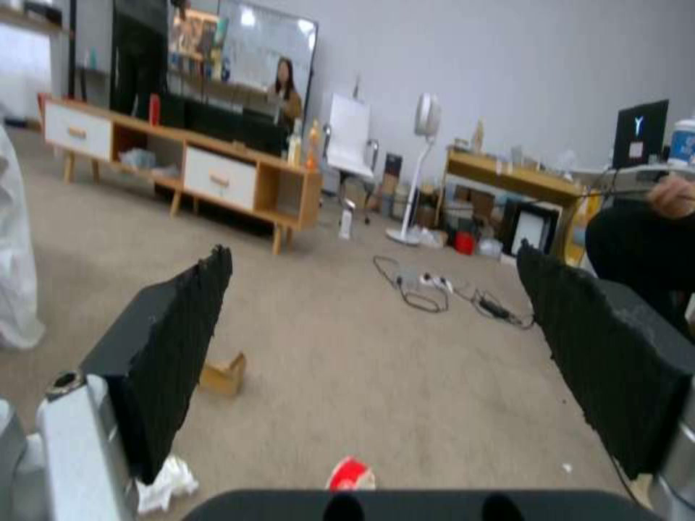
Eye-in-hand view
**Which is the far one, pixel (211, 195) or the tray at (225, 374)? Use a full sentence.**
Looking at pixel (211, 195) and the tray at (225, 374), the one further back is pixel (211, 195).

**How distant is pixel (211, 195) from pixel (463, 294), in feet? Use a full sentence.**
A straight line from pixel (463, 294) to pixel (211, 195) would be 5.3 ft long.

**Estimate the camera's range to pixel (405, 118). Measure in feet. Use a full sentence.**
Along the camera's viewing axis, pixel (405, 118) is 15.4 ft out.

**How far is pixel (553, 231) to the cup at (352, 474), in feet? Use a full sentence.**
Going straight from pixel (553, 231) to the cup at (352, 474) covers 12.2 ft.

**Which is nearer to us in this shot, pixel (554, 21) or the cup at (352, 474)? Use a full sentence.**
Comparing how far pixel (554, 21) and the cup at (352, 474) are from the camera, the nearer is the cup at (352, 474).

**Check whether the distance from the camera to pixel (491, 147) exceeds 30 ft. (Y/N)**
N.

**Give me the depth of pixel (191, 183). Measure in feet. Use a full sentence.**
The camera is separated from pixel (191, 183) by 6.7 ft.

